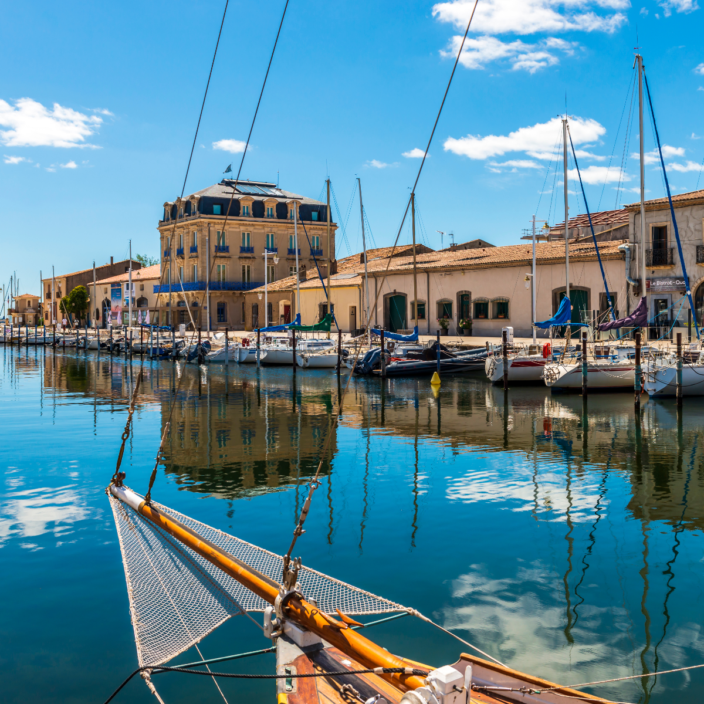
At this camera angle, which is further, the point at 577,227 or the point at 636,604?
the point at 577,227

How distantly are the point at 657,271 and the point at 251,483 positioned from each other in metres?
29.9

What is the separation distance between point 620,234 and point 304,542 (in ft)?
126

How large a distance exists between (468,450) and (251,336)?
1397 inches

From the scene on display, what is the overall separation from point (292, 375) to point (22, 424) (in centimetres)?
1769

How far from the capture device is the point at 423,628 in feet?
24.9

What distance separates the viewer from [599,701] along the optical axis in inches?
179

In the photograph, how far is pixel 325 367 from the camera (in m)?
40.4

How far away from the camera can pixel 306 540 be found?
416 inches

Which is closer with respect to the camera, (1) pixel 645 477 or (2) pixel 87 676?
(2) pixel 87 676

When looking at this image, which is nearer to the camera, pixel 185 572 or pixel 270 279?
pixel 185 572

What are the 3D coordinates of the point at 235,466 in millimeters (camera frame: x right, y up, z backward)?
(-2652, -2612, -15766)

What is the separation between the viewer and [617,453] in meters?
17.0

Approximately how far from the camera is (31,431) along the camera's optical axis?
67.3ft

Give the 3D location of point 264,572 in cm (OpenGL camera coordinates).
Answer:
(-94, -236, -743)

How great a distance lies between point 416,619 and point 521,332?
1389 inches

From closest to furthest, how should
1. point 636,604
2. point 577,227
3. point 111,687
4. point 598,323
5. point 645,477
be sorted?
point 111,687 → point 636,604 → point 645,477 → point 598,323 → point 577,227

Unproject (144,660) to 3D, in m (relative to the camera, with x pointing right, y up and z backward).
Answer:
(-1.83, -2.72, -6.10)

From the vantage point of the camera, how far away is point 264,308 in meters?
66.8

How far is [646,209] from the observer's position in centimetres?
3716

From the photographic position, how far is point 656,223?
3694 cm

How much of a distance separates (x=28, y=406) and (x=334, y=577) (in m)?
20.7

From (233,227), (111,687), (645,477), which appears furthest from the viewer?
(233,227)
